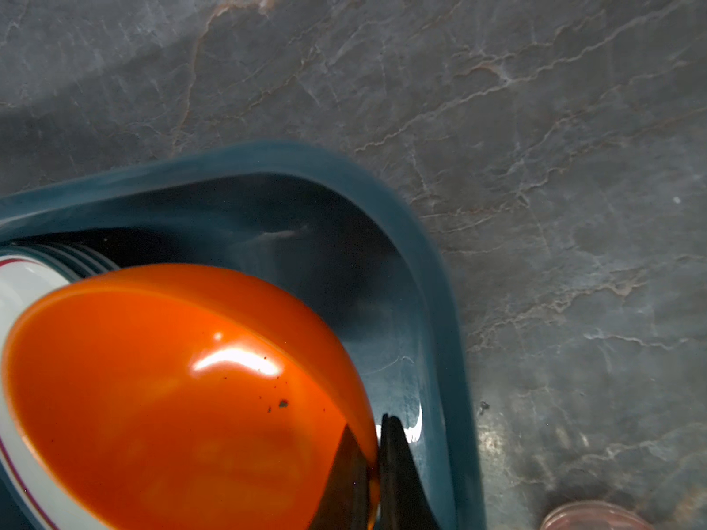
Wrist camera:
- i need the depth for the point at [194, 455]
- 4.6 inches
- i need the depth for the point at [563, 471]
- 5.3 inches
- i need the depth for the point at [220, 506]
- 4.5 inches
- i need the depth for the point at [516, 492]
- 5.7 inches
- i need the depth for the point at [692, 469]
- 4.6 inches
